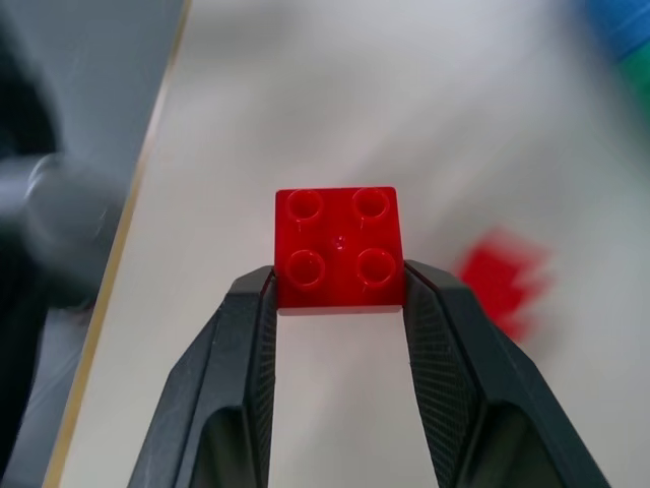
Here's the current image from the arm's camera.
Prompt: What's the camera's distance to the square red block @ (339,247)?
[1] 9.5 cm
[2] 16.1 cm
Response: 1

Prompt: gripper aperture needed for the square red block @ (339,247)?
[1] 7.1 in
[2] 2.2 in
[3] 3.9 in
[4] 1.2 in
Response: 4

